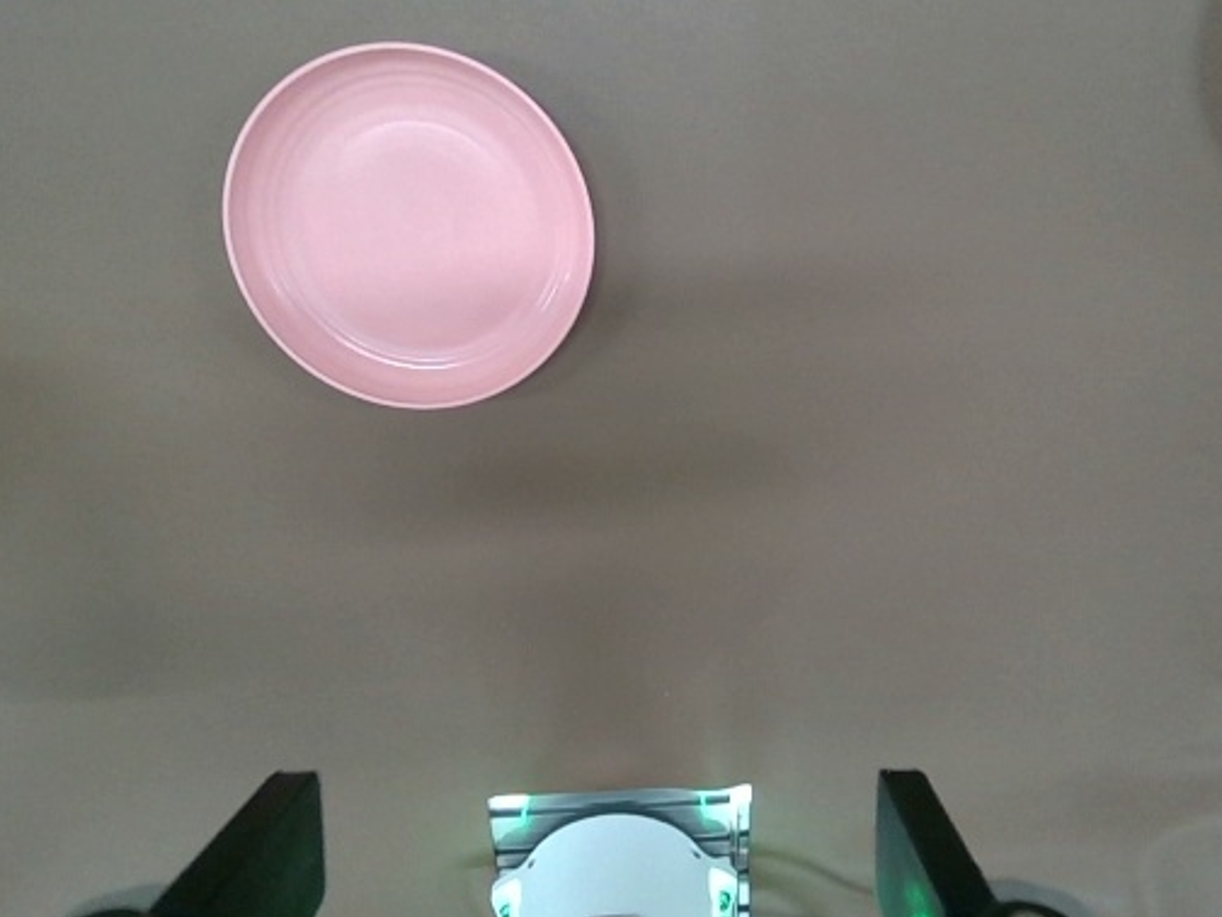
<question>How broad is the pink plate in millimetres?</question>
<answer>200</answer>
